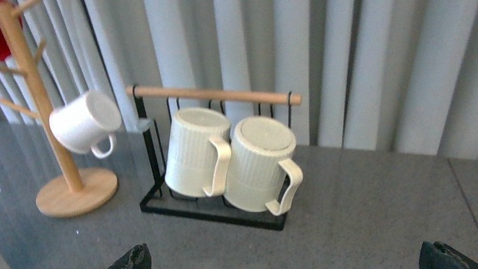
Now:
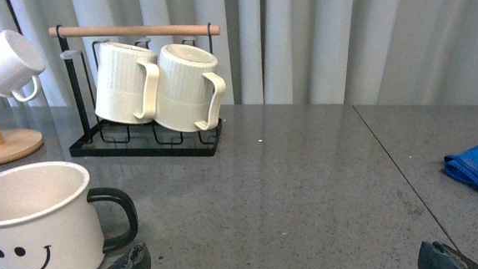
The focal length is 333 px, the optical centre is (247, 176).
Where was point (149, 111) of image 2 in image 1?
[218, 190]
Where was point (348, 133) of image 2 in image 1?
[440, 209]
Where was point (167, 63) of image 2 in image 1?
[240, 149]
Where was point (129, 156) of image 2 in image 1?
[196, 219]
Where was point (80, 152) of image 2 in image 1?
[150, 209]
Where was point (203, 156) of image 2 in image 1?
[272, 230]
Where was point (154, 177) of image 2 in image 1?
[219, 256]
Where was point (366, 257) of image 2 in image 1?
out of view
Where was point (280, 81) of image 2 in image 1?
[364, 126]
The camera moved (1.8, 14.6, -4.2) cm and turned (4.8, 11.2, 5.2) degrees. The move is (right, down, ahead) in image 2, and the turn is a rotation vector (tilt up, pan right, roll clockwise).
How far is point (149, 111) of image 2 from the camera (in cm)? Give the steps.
Match in image 1: (218, 190)
Lens distortion: small
With the camera's turn undone = (218, 190) rotated by (-4.8, -11.2, -5.2) degrees = (153, 225)
Shift in y = 225 - 111 = 114 px
Pixels from centre = 225 - 176 = 49 px
Depth = (focal length × move down - pixels from centre × move ahead) / shift = (333 × 14.6 - 49 × (-4.2)) / 114 = (4861.8 - (-205.8)) / 114 = 5067.6 / 114 = 44.5 cm
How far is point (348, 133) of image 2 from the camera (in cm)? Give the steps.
Match in image 1: (440, 209)
Lens distortion: small
With the camera's turn undone = (440, 209) rotated by (-4.8, -11.2, -5.2) degrees = (365, 220)
Shift in y = 220 - 133 = 87 px
Pixels from centre = 220 - 176 = 44 px
Depth = (focal length × move down - pixels from centre × move ahead) / shift = (333 × 14.6 - 44 × (-4.2)) / 87 = (4861.8 - (-184.8)) / 87 = 5046.6 / 87 = 58.0 cm
